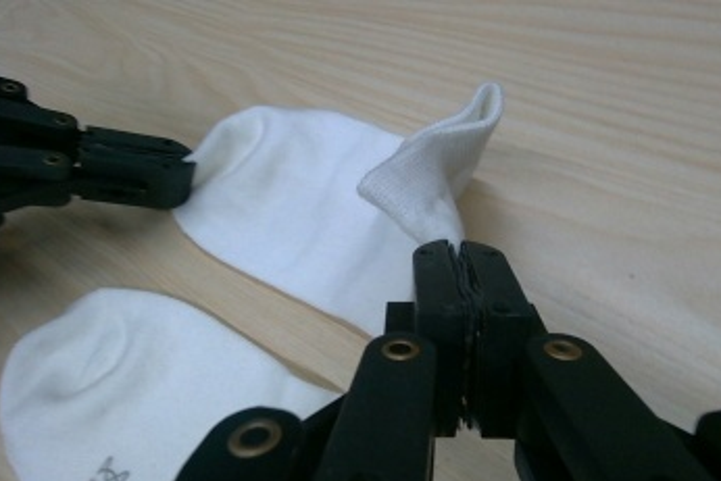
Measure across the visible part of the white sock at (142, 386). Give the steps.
Real size ≈ 9.1 cm
Opposite edges: (10, 460), (234, 335)
Apparent size = √((234 - 10)² + (460 - 335)²) = 257 px
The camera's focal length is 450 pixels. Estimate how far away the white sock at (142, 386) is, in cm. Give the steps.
Distance from the camera = focal length · real size / apparent size = 450 · 9.1 / 257 = 15.9 cm
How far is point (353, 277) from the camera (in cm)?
16.8
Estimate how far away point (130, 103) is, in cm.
24.7
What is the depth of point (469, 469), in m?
0.132
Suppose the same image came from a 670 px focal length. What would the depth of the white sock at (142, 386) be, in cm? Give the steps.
Distance from the camera = focal length · real size / apparent size = 670 · 9.1 / 257 = 23.7 cm
